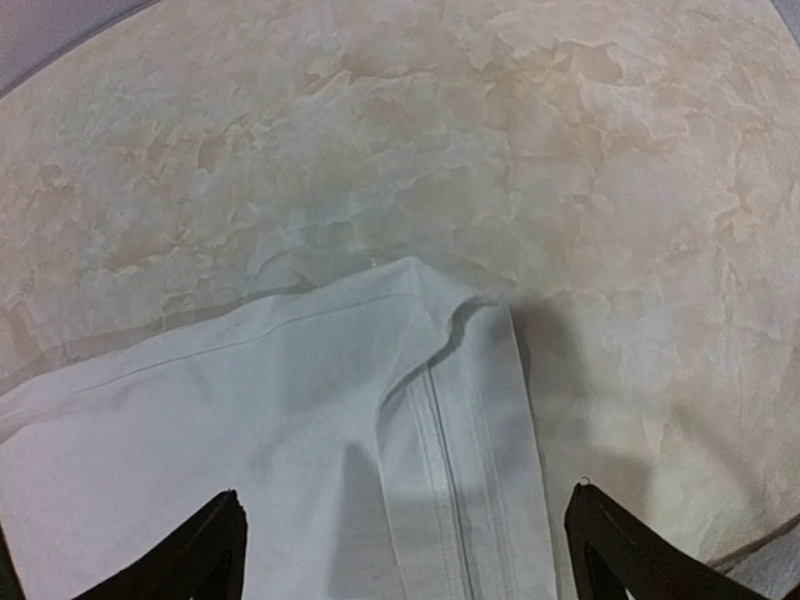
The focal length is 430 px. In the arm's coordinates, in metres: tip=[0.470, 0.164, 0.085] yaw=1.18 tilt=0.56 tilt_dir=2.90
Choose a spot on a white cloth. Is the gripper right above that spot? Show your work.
White cloth: at (356, 405)
Spot straight below the gripper: (422, 449)
Error right in the picture: about -0.026 m
Error up in the picture: about 0.018 m
Picture right, in the arm's axes = (cos(yaw), sin(yaw)) = (cos(1.18), sin(1.18)) = (0.381, 0.925)
Picture up, in the arm's axes = (-sin(yaw), cos(yaw)) = (-0.925, 0.381)
Move = error right * picture right + error up * picture up = -0.026 * (0.381, 0.925) + 0.018 * (-0.925, 0.381) = (-0.027, -0.017) m
Goal = tip + move = (0.470, 0.164) + (-0.027, -0.017) = (0.443, 0.147) m
Distance to move = sqrt((-0.027)^2 + (-0.017)^2) = 0.032 m
Lined up (within 0.02 m)? 0.032 >= 0.02, so no
